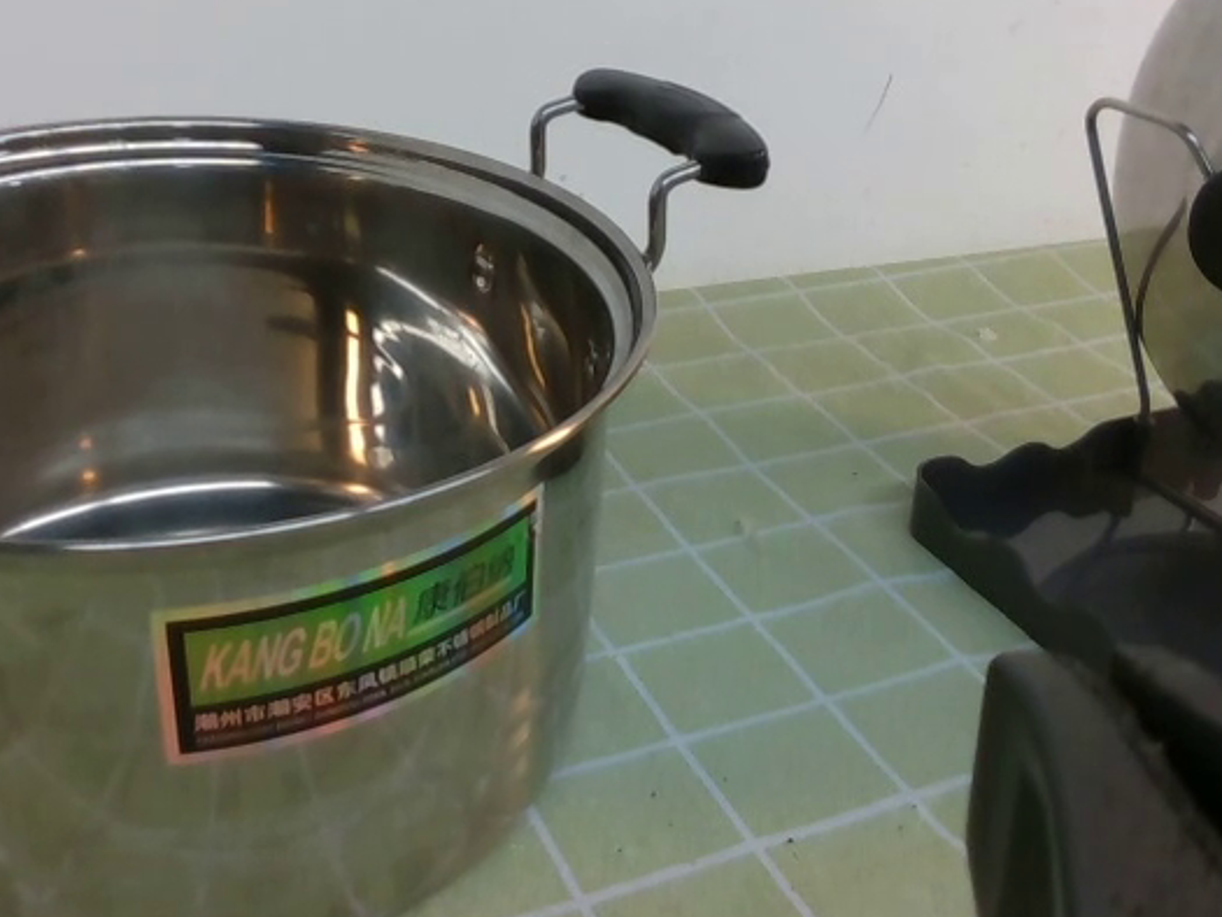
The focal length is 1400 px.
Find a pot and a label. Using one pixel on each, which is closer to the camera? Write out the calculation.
Pot: pixel (205, 420), depth ≈ 48.2 cm
Label: pixel (299, 664), depth ≈ 28.5 cm
Comparison: 28.5 < 48.2
Closer: label
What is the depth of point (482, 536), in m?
0.298
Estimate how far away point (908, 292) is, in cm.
69.7
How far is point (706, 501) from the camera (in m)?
0.521
